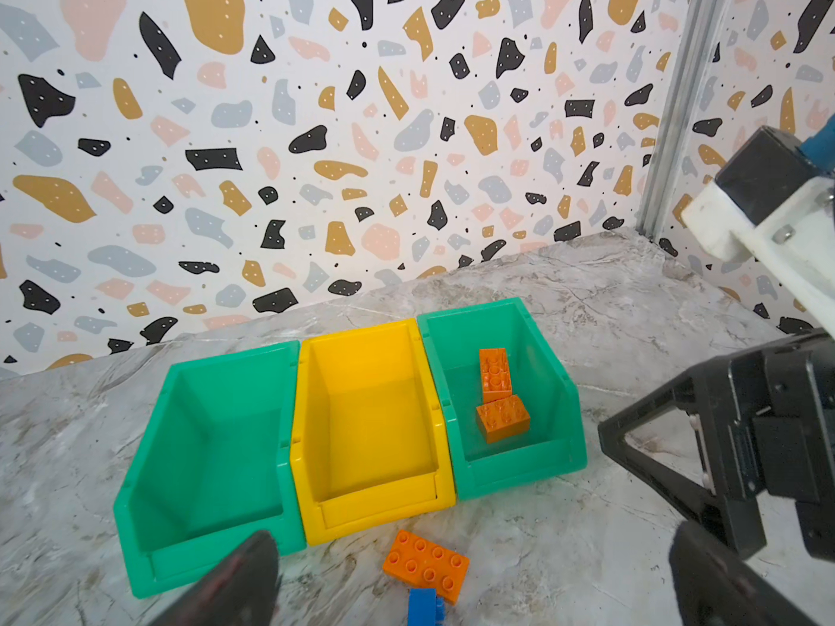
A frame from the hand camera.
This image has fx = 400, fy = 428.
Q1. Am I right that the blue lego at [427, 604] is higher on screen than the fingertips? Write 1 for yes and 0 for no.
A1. 0

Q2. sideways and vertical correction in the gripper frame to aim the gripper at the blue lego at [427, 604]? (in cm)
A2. left 3.2, down 20.2

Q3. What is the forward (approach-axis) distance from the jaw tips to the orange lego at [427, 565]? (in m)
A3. 0.138

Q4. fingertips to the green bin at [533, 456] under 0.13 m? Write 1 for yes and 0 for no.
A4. 0

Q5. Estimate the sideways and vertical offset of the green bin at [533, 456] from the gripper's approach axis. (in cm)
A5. right 5.3, down 17.0

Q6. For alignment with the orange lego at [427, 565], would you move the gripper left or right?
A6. left

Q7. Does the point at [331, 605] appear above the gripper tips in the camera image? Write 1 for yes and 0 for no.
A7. 0

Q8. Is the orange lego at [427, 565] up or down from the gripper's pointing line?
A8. down

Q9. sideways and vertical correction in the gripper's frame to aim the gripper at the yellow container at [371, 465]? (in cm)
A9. left 9.9, down 20.4

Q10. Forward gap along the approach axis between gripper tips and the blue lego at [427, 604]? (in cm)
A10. 10.2

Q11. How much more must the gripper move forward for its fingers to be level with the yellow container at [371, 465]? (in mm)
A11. 224

